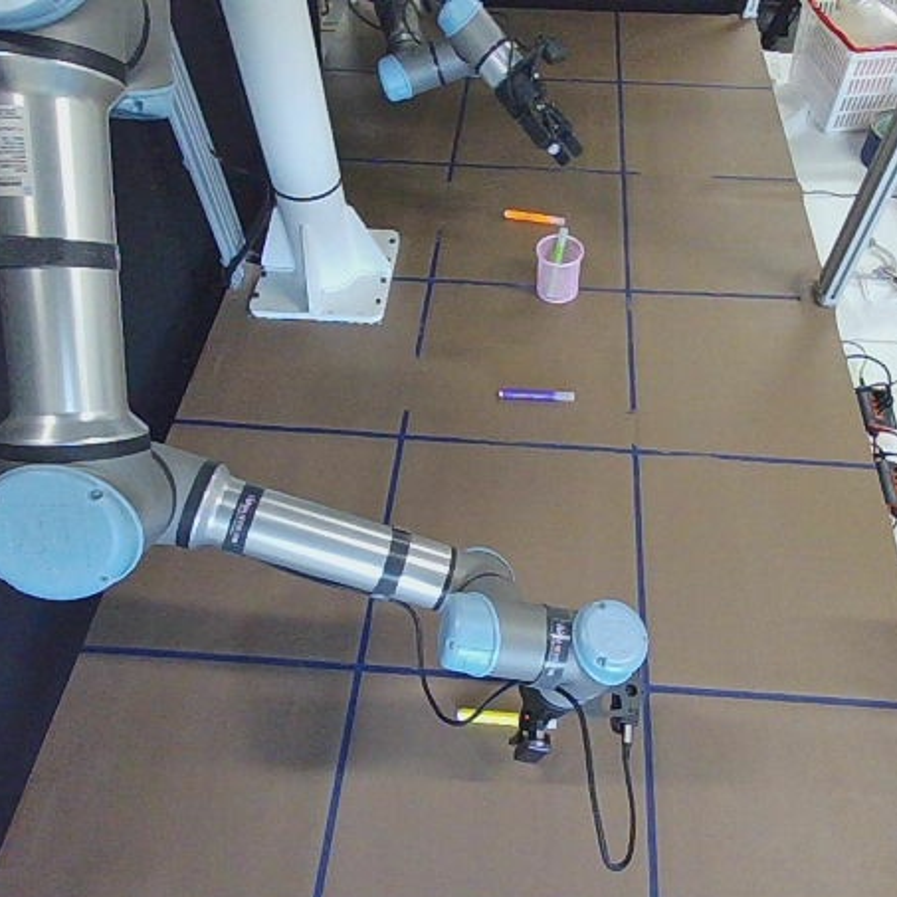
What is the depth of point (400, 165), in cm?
170.6
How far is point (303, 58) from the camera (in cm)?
110.0
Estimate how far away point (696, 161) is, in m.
1.72
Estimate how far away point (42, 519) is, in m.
0.56
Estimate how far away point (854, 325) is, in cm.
155.3
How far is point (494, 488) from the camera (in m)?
1.19
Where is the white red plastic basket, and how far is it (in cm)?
(856, 62), 180.4 cm
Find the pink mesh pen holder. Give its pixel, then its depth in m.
(557, 270), 1.411 m
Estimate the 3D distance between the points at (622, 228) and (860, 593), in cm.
89.5
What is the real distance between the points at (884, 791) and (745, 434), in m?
0.57
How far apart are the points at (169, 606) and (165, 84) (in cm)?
70.9
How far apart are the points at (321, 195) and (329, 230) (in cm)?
7.9
